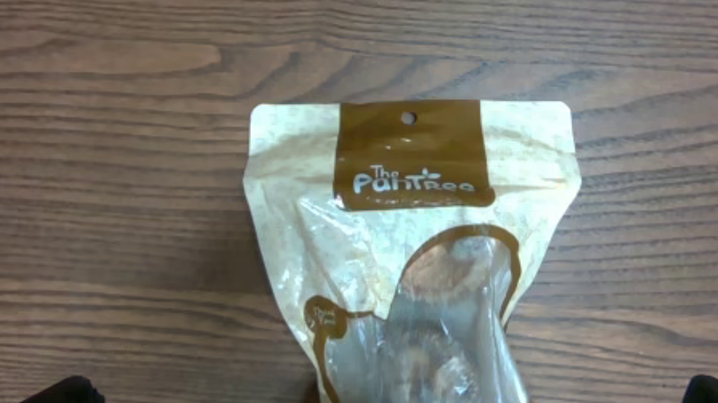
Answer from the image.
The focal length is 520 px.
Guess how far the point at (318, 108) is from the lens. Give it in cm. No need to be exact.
26 cm
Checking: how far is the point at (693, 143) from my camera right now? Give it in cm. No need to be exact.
25 cm
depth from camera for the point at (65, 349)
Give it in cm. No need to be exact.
26 cm
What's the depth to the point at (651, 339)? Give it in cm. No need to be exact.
25 cm
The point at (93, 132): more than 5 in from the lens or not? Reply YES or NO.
YES
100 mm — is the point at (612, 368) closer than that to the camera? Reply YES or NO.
NO
